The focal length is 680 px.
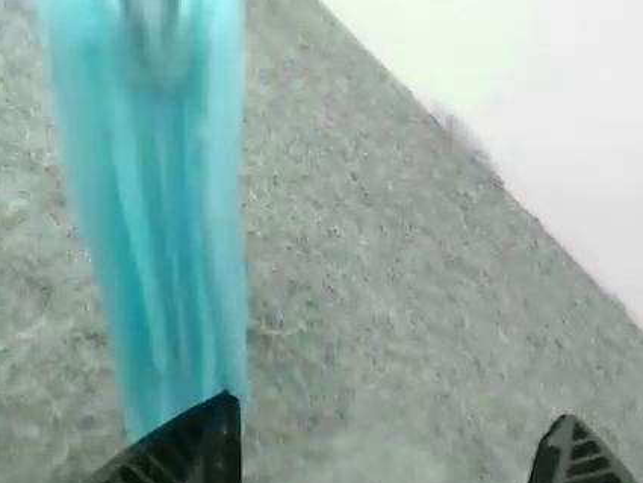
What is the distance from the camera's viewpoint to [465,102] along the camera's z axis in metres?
0.419

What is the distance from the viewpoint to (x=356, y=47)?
43.6cm

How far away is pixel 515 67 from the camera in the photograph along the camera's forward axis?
1.302ft

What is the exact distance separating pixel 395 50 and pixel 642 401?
0.813 feet

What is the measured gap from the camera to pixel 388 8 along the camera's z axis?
16.75 inches

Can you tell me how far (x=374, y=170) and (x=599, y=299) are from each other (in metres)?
0.152

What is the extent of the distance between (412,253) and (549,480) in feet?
0.832

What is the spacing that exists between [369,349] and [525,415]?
86 mm

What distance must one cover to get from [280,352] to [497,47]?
0.727 ft

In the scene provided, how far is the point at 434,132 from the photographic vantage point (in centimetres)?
42.3

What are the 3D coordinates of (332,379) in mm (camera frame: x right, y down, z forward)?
(5, 61, 296)

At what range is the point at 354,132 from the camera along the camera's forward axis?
0.392 meters

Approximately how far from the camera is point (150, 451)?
4.24 inches

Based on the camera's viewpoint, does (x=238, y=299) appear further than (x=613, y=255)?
No

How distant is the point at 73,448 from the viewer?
0.776ft

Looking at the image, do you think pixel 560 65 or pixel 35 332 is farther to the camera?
pixel 560 65

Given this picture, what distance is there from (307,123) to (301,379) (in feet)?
0.501

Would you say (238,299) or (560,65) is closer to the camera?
(238,299)

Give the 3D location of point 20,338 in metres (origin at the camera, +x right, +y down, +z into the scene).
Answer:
(-0.113, 0.036, 0.251)

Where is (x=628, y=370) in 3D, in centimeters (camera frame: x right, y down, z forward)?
(16.8, 7.1, 37.8)

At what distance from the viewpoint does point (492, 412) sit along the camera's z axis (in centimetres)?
32.3
